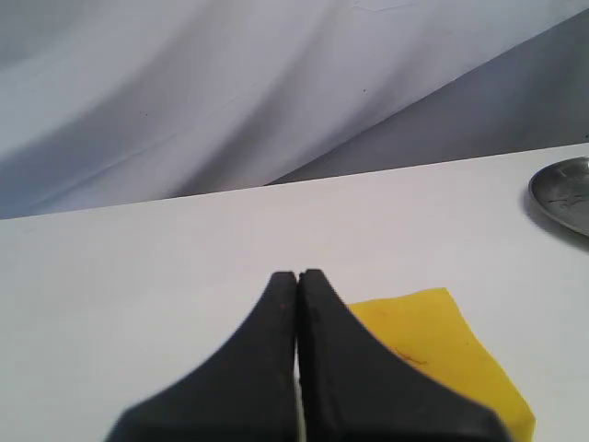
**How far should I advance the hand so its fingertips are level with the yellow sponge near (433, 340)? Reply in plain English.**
Still 10.3 cm.

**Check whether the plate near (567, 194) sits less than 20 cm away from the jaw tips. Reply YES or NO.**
NO

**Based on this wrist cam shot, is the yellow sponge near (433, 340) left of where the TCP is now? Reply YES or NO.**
NO

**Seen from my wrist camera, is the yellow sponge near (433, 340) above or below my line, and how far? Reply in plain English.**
Approximately 8.5 cm down.

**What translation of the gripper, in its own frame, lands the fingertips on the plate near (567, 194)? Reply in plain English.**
Move 27.3 cm right, 8.3 cm down and 33.0 cm forward.

